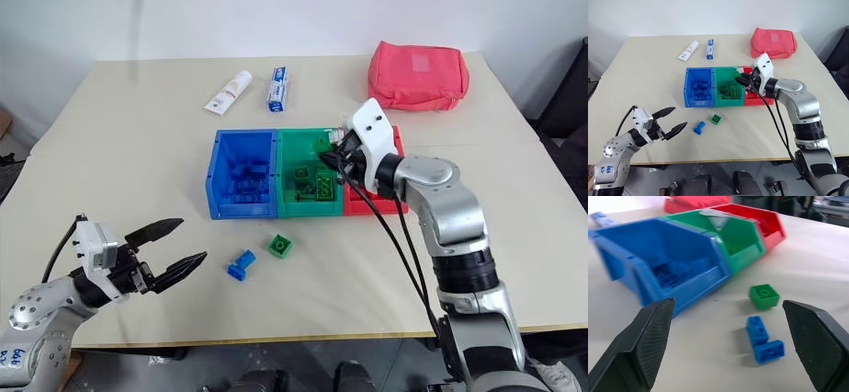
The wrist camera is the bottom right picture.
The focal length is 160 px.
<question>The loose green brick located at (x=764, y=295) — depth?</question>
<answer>0.226 meters</answer>
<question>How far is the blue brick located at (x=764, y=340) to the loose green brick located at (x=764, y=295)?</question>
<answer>0.074 meters</answer>
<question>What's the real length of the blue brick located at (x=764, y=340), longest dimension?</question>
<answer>0.034 meters</answer>
